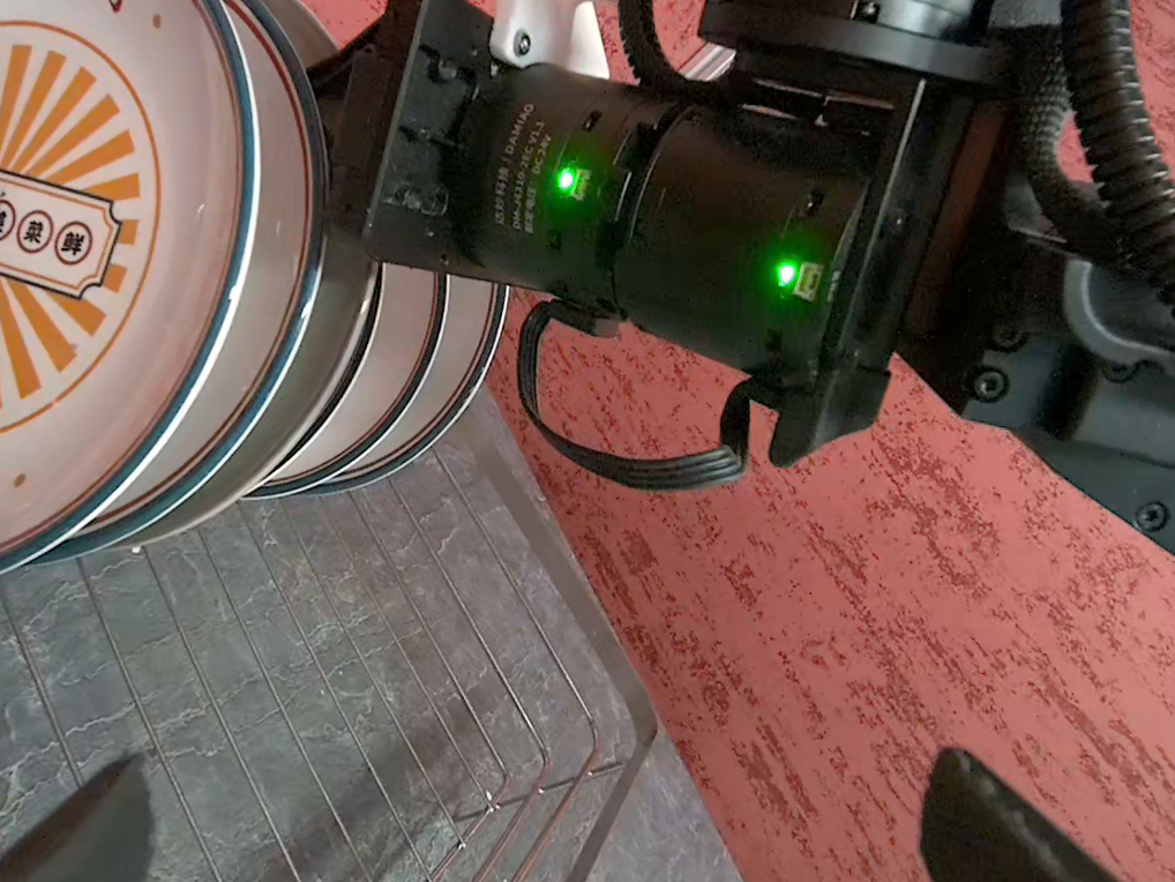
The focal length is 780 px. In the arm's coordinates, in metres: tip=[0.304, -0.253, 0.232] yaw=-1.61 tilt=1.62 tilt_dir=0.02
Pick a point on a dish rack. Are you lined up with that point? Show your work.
Dish rack: pixel (357, 663)
Spot straight below the gripper: below the picture
Gap right in the picture ≈ 0.102 m
Gap up in the picture ≈ 0.258 m
Picture right, in the arm's axes = (cos(yaw), sin(yaw)) = (cos(-1.61), sin(-1.61)) = (-0.039, -0.999)
Picture up, in the arm's axes = (-sin(yaw), cos(yaw)) = (0.999, -0.039)
Move = gap right · picture right + gap up · picture up = 0.102 · (-0.039, -0.999) + 0.258 · (0.999, -0.039) = (0.254, -0.112) m
Target = tip + move = (0.304, -0.253) + (0.254, -0.112) = (0.558, -0.365) m
Length of the move = √(0.254² + (-0.112)²) = 0.278 m
Lined up (within 0.02 m)? 0.278 ≥ 0.02, so no
